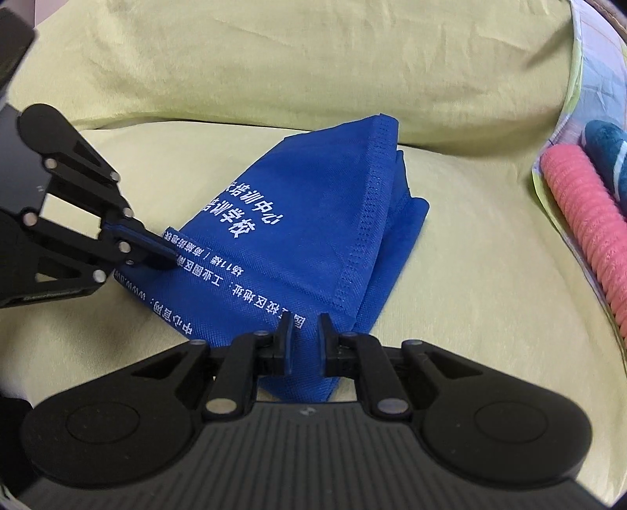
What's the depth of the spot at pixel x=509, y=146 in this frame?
About 44.0 cm
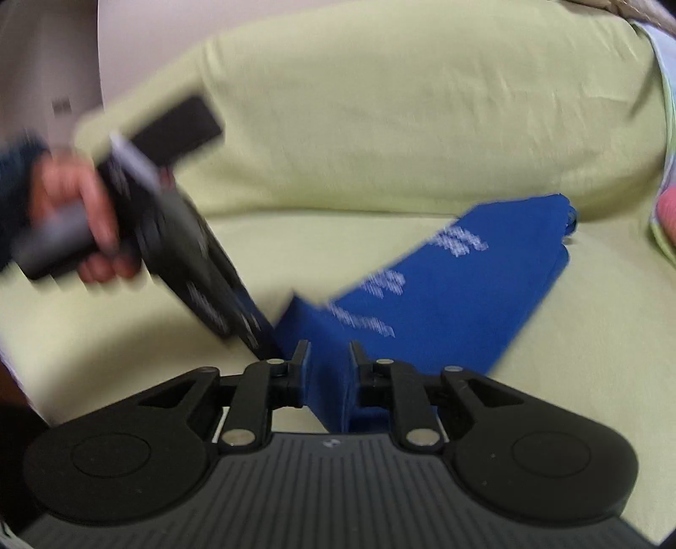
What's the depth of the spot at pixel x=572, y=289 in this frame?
About 31.9 cm
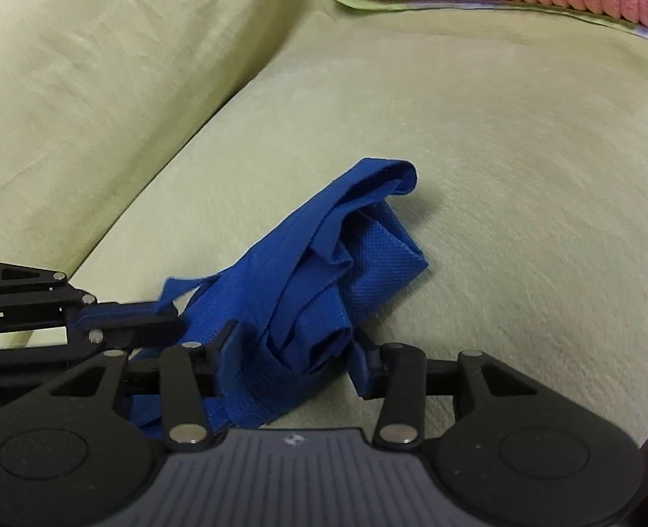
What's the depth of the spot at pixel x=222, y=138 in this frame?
About 44.2 cm
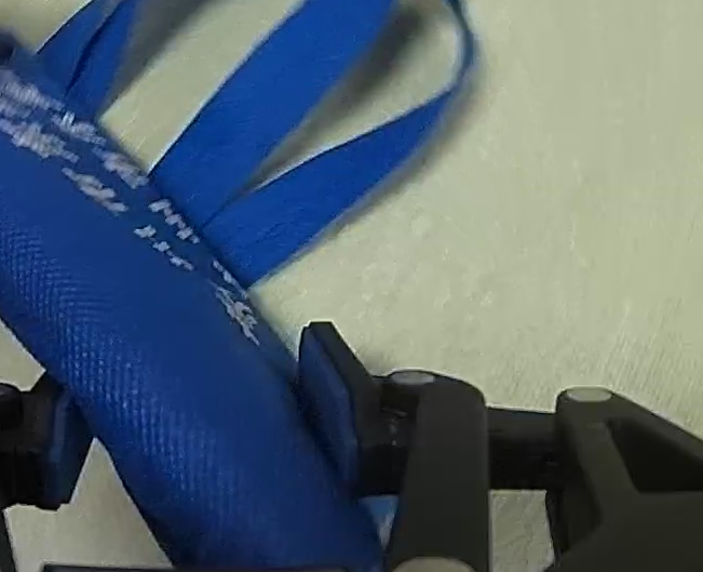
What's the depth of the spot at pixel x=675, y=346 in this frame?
About 24.4 cm
